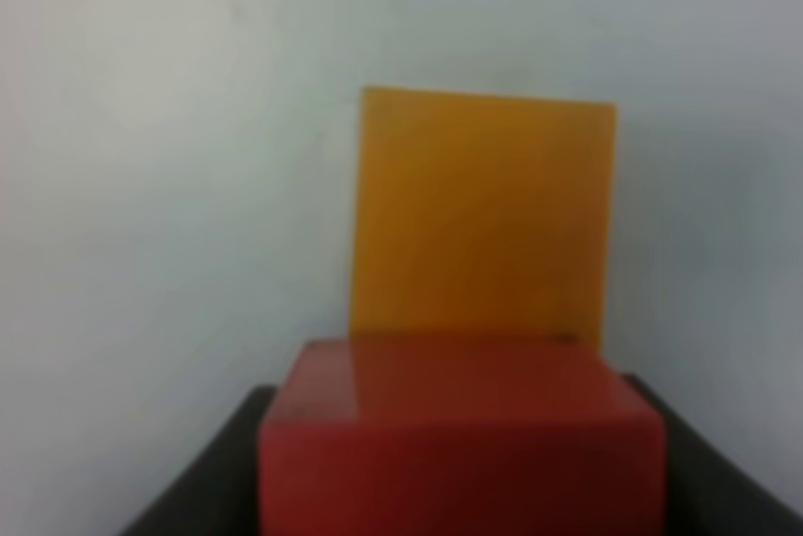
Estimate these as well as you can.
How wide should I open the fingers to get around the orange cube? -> 41mm.
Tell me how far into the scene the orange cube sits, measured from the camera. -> 136mm.
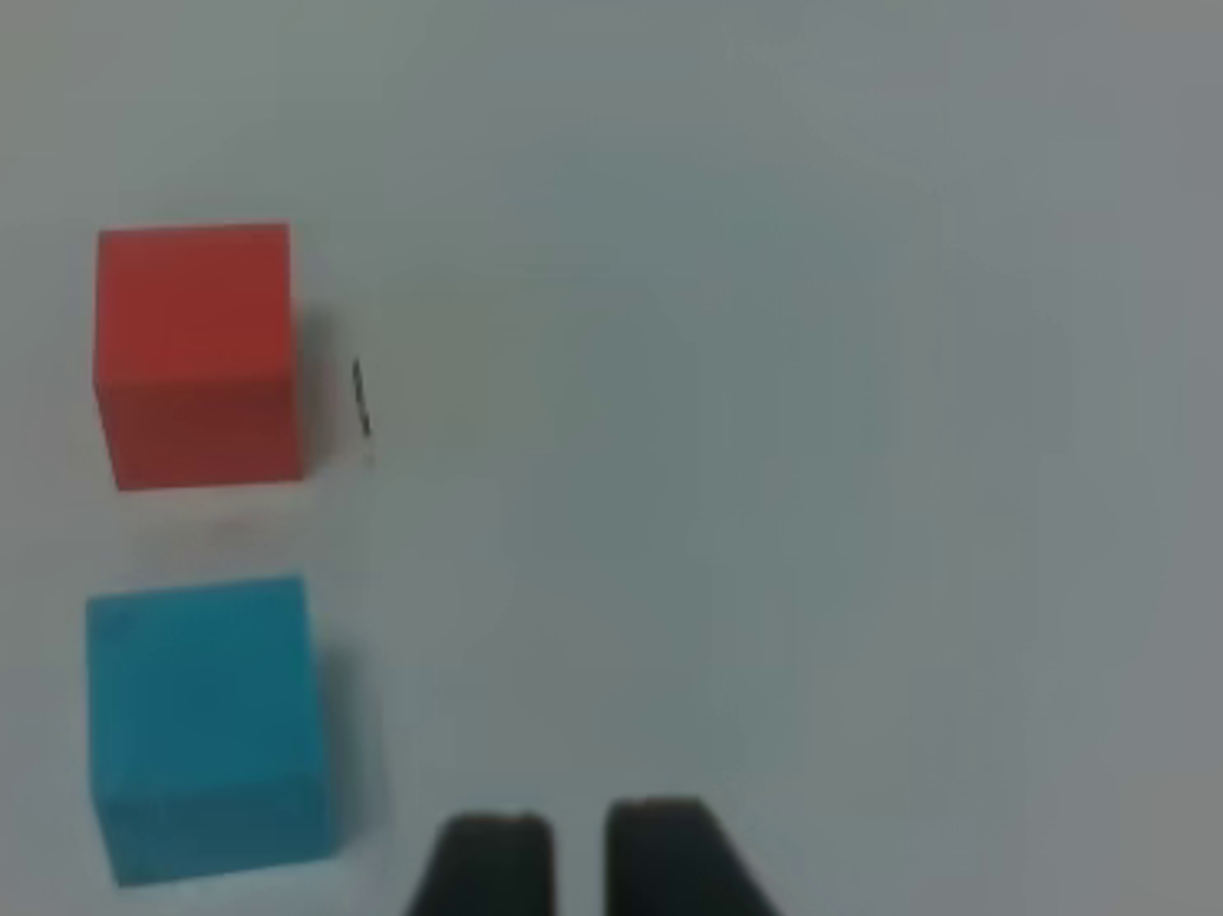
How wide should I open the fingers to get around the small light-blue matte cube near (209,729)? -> 41mm.
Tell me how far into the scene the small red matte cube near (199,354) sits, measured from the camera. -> 391mm.
